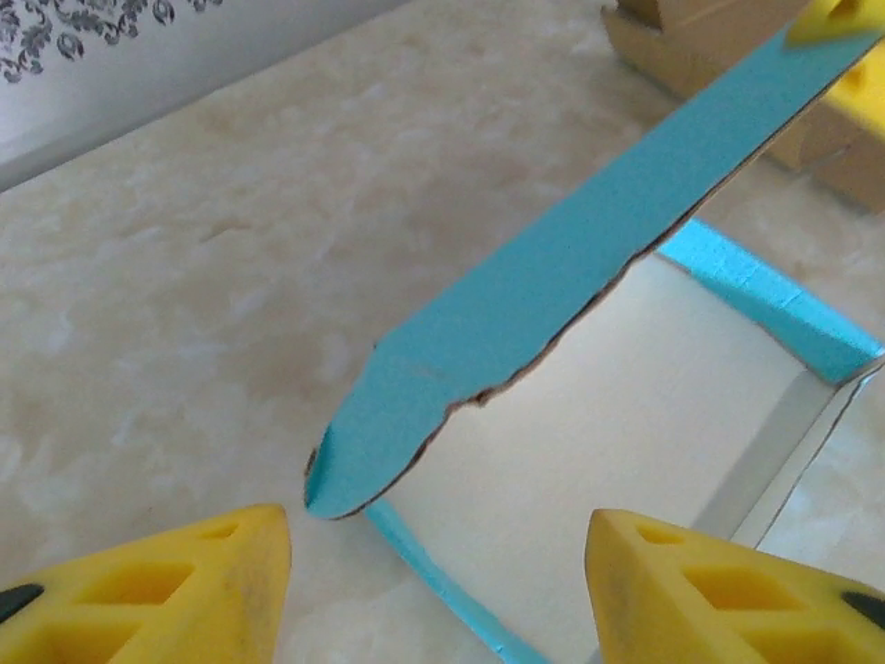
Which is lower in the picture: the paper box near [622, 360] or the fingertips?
The fingertips
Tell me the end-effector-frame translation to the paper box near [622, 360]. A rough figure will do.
Right: 9 cm / down: 5 cm / forward: 16 cm
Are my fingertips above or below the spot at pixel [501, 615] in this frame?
Above
